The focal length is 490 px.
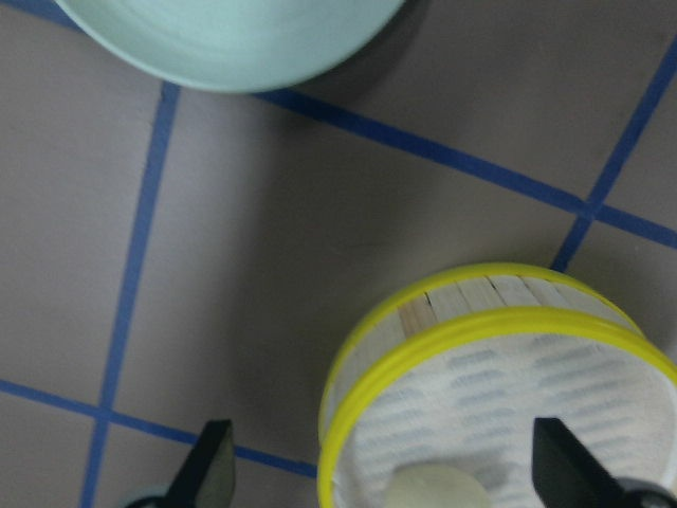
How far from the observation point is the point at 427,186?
0.910 feet

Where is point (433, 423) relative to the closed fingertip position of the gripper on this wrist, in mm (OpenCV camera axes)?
(36, 33, 102)

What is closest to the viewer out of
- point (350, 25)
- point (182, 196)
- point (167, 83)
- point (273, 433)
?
point (350, 25)

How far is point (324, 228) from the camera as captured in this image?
28.7 centimetres

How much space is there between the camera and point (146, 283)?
300 millimetres

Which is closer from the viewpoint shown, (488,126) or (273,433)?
(488,126)

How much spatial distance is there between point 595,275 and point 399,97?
16.0cm

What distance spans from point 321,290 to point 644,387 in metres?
0.182

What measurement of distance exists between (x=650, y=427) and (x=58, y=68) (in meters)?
0.365

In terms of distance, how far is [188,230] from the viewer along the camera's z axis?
288mm

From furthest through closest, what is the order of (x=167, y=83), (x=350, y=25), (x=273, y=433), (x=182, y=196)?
(x=273, y=433) > (x=182, y=196) > (x=167, y=83) > (x=350, y=25)

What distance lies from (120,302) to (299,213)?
0.128m

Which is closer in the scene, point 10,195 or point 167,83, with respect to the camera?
point 167,83

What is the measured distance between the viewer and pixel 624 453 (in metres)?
0.265

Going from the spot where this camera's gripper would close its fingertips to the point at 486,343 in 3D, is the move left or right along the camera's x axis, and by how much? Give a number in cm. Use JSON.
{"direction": "right", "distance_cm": 6.0}

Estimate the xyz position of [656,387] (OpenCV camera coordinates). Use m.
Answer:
(0.161, 0.069, 0.251)

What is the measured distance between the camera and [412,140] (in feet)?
0.879

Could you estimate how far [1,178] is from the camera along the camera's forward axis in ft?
0.908

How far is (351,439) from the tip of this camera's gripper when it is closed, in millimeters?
115

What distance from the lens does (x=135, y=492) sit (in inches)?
13.60

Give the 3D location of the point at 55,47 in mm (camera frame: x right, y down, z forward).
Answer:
(-149, -107, 252)

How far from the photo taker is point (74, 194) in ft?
0.919

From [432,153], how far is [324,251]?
0.084m

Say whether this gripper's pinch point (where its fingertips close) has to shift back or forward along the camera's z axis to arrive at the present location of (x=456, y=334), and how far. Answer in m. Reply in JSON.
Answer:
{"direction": "forward", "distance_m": 0.081}

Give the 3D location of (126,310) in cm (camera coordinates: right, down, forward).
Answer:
(-13.6, 3.6, 30.7)

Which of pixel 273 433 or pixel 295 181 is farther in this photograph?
pixel 273 433

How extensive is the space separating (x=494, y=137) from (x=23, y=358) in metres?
0.325
